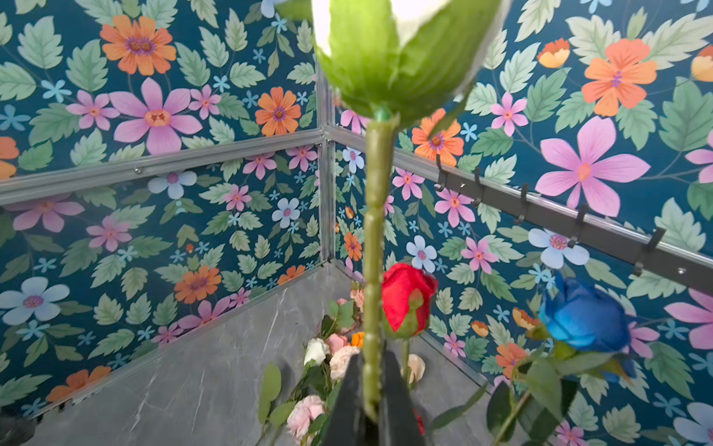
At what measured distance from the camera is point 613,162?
378 mm

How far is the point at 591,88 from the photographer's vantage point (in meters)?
0.365

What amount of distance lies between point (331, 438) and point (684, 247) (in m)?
0.505

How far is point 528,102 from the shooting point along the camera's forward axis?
0.428 metres

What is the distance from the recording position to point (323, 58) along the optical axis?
6.3cm

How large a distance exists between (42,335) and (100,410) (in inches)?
6.85

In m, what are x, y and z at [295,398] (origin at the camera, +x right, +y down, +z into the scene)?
(-0.116, 0.314, 0.603)

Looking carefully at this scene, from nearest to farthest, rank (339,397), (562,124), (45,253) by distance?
(339,397), (562,124), (45,253)

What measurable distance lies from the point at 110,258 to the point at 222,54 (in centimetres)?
45.2

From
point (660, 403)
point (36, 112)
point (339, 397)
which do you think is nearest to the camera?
point (339, 397)

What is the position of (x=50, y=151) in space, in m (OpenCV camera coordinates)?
(-0.504, -0.113, 0.505)

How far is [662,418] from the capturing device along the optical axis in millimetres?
441

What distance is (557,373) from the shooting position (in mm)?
199

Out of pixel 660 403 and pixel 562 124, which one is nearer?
pixel 562 124

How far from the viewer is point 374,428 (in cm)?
6.9

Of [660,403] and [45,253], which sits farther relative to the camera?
[45,253]

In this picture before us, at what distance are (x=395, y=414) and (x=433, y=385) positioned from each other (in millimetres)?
658

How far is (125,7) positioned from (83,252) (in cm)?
42.5

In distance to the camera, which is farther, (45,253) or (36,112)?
(45,253)

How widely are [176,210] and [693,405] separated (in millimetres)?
946

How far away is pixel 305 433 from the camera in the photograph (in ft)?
1.687

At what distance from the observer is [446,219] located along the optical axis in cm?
62.4

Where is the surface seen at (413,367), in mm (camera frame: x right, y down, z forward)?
(120, 276, 629)
